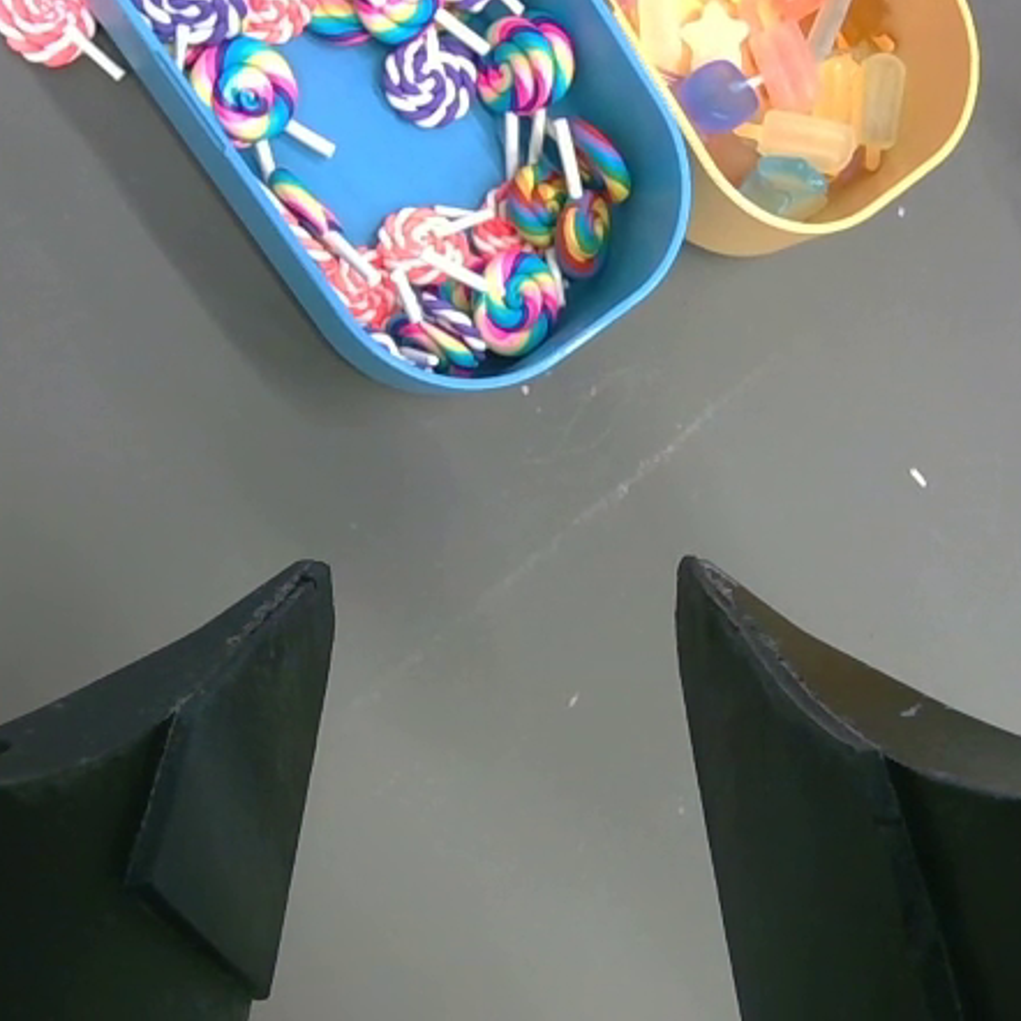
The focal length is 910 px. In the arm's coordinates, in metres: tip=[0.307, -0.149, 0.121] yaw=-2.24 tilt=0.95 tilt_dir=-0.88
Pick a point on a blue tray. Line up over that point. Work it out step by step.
Blue tray: at (393, 165)
Where the gripper would land: (394, 553)
Offset right in the picture: about -0.003 m
Offset up in the picture: about 0.106 m
Picture right, in the arm's axes = (cos(yaw), sin(yaw)) = (cos(-2.24), sin(-2.24)) = (-0.620, -0.784)
Picture up, in the arm's axes = (-sin(yaw), cos(yaw)) = (0.784, -0.620)
Move = offset right * picture right + offset up * picture up = -0.003 * (-0.620, -0.784) + 0.106 * (0.784, -0.620) = (0.085, -0.063) m
Target = tip + move = (0.307, -0.149) + (0.085, -0.063) = (0.392, -0.212) m
Distance to move = sqrt(0.085^2 + (-0.063)^2) = 0.106 m
Lined up before moving (within 0.02 m)? 0.106 >= 0.02, so no
